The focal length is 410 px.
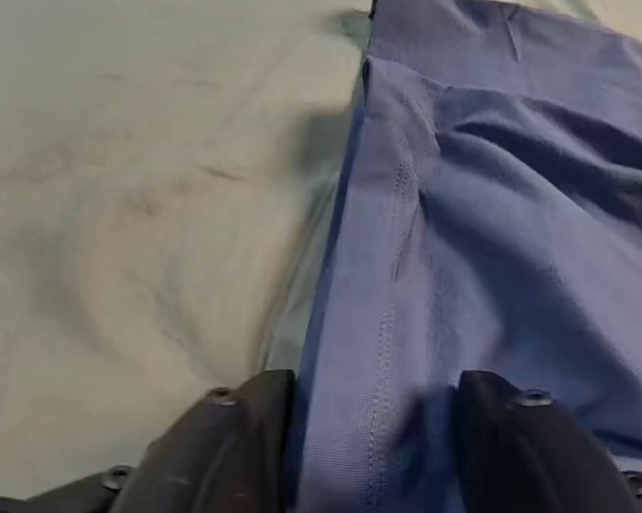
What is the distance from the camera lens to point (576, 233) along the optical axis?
15.5 centimetres

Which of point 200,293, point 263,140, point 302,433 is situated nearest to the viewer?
point 302,433

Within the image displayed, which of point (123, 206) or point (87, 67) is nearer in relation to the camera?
point (123, 206)

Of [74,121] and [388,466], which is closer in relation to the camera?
[388,466]

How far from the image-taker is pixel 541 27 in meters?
0.243

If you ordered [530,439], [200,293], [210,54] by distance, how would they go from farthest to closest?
[210,54]
[200,293]
[530,439]

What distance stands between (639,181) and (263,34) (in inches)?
9.63

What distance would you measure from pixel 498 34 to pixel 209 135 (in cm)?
21.2

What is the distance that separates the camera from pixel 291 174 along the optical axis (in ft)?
0.564

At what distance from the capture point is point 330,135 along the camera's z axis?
0.601 ft

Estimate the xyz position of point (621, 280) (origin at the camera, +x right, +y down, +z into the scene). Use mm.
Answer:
(129, 15, 146)

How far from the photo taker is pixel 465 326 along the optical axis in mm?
143

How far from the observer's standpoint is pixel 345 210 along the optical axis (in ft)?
0.504

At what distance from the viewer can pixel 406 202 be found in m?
0.156

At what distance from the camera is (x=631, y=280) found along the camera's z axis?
0.147 meters

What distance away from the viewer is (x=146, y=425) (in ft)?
0.392

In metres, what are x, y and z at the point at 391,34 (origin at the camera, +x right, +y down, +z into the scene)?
(0.043, -0.144, 0.236)

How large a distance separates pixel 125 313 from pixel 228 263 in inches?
1.70

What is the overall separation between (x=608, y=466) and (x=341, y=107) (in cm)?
18.5

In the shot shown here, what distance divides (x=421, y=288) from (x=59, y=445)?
0.141 m

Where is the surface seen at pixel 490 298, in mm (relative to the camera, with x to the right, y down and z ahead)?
(65, 18, 149)

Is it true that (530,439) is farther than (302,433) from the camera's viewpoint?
No
